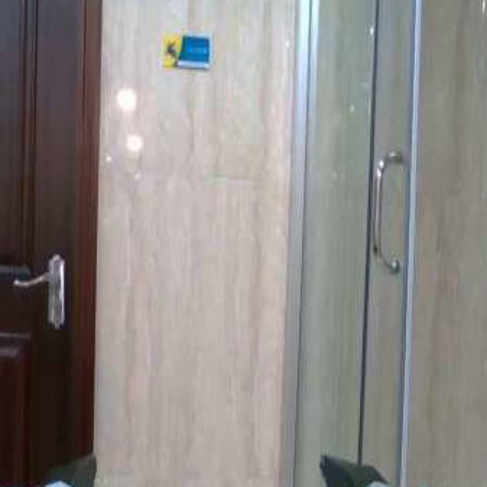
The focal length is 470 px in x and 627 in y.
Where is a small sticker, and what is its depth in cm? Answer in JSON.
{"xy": [188, 52], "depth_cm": 122.0}
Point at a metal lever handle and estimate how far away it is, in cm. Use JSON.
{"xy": [393, 158], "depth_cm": 82.3}
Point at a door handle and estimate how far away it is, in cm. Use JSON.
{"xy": [54, 276], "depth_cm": 127.1}
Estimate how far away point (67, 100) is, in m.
1.28
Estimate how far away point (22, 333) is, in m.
1.28
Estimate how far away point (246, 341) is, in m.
1.25
